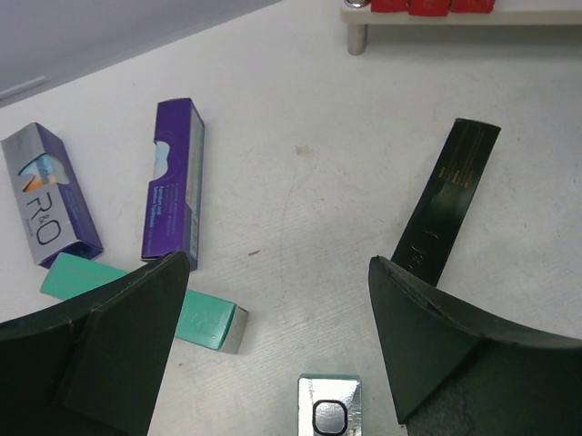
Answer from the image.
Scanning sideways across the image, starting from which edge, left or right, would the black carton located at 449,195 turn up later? left
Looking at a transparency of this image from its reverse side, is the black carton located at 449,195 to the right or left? left
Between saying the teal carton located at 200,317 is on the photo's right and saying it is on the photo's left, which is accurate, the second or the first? the second
